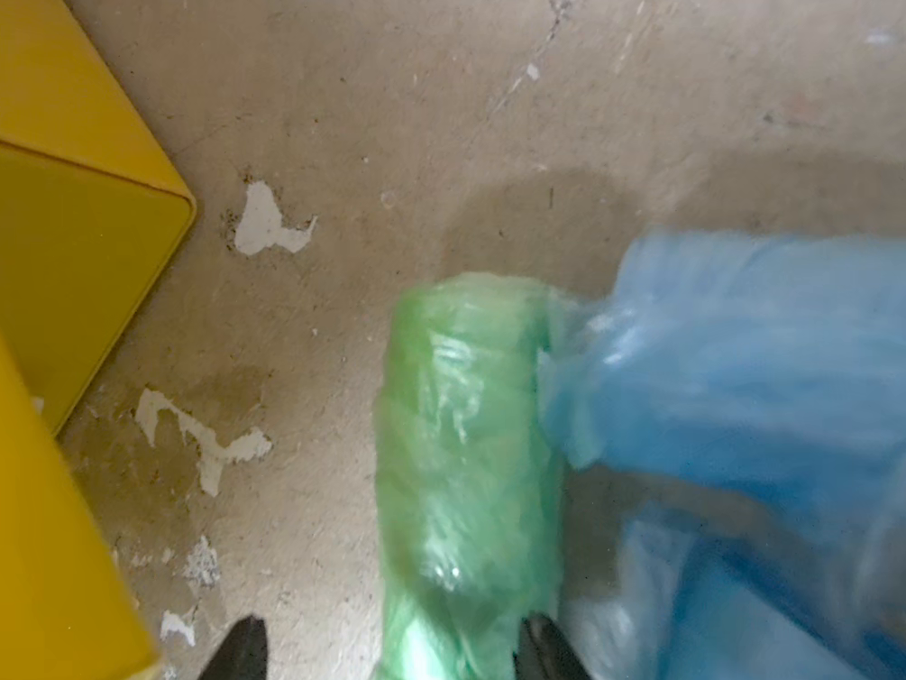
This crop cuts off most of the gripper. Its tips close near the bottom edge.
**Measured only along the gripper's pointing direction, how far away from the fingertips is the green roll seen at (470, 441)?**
21 mm

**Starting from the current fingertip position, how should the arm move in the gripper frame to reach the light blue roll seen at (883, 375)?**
60 mm right, 47 mm up, 1 mm forward

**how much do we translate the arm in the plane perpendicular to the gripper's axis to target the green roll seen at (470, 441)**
14 mm right, 22 mm up

